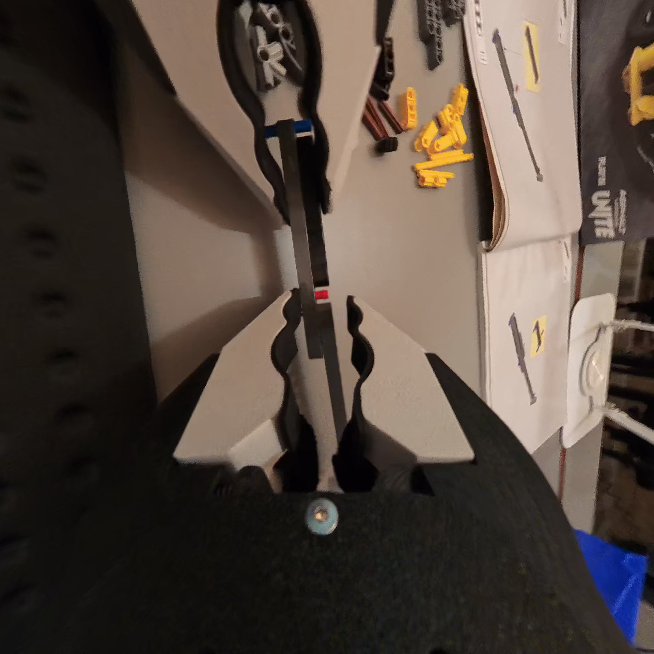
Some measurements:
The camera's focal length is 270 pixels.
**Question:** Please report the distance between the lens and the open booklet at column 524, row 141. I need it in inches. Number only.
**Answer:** 10.3

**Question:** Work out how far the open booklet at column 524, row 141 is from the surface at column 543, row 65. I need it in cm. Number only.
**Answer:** 9.3

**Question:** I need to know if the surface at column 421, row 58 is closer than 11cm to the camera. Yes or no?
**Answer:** No.

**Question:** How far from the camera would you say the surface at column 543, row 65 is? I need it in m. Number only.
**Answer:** 0.276

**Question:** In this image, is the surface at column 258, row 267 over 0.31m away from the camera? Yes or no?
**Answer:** No.

